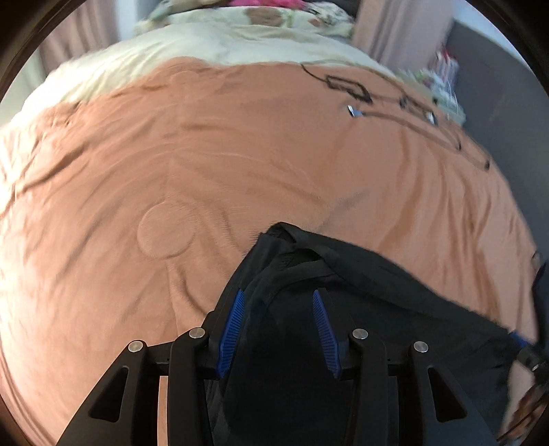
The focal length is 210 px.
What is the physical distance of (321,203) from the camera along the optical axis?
0.179 metres

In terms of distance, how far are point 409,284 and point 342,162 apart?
0.137m

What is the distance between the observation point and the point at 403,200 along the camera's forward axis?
0.649ft

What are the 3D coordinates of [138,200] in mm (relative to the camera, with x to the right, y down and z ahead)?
(-127, -34, 165)

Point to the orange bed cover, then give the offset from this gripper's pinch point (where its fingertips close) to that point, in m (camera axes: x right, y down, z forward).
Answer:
(240, 154), offset (-0.033, -0.115, 0.063)

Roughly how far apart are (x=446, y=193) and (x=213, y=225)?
0.298 meters

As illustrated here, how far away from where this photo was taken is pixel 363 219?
0.590 feet

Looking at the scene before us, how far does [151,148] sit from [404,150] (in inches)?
12.79

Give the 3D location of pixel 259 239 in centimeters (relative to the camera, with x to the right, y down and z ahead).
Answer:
(-1.1, 0.2, 16.1)

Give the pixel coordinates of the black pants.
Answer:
(360, 274)

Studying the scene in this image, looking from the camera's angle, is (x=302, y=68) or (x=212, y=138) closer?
(x=212, y=138)

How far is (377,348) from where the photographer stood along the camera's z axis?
2.44 inches

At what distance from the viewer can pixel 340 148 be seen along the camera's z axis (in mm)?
212

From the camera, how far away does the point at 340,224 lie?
0.174m

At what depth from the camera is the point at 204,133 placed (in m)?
0.203

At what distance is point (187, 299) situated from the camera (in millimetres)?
139

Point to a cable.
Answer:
[360, 92]

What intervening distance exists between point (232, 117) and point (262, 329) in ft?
0.731

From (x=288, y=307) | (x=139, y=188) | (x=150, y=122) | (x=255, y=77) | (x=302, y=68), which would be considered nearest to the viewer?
(x=288, y=307)

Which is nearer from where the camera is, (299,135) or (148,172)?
(148,172)
